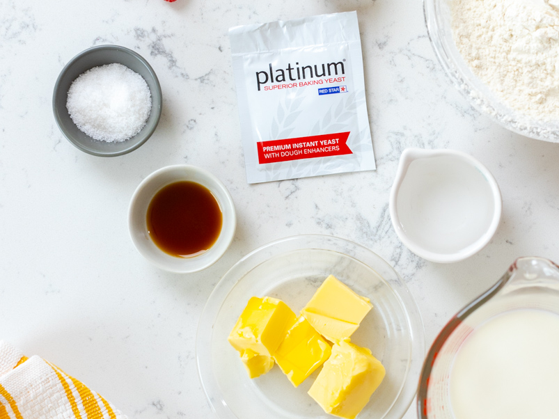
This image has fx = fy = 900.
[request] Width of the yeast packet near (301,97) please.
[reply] 6.6 cm
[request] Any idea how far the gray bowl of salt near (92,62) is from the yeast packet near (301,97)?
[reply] 11.1 cm
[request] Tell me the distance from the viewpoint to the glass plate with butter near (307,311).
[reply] 46.6 cm
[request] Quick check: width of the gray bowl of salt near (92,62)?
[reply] 5.8 cm
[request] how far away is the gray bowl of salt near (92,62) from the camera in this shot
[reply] 47.3 cm
